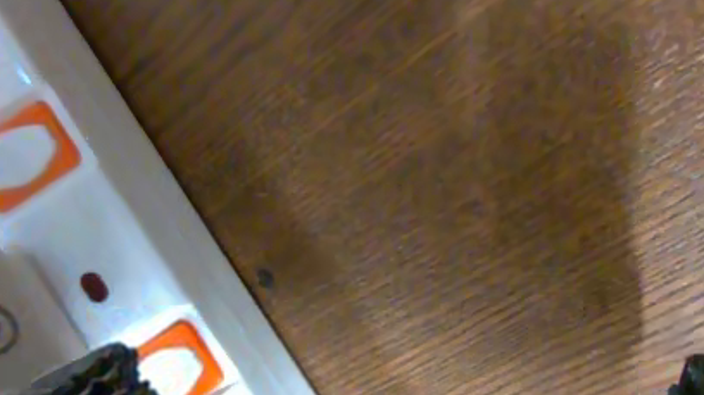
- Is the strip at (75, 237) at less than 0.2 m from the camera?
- yes
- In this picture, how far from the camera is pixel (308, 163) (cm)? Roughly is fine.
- 14 cm
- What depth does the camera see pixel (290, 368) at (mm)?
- 143 mm
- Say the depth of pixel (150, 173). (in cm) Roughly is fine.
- 14 cm
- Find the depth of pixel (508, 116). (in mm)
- 114 mm
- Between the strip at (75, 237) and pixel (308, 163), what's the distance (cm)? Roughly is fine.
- 5 cm
